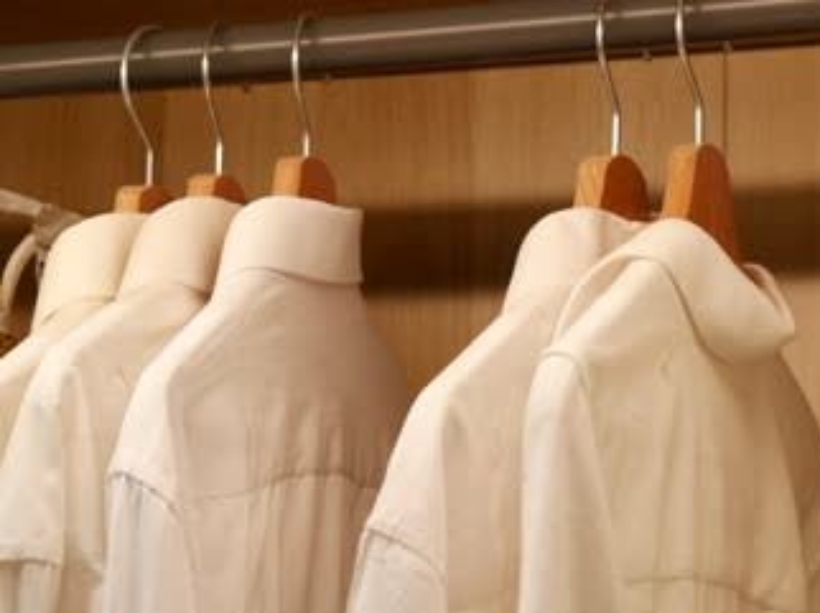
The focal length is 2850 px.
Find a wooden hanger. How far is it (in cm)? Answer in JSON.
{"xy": [146, 189], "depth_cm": 158.0}
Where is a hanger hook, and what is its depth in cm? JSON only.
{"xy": [128, 97], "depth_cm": 156.7}
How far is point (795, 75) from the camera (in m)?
1.712
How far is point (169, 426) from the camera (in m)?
1.396
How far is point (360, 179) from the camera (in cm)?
183.6
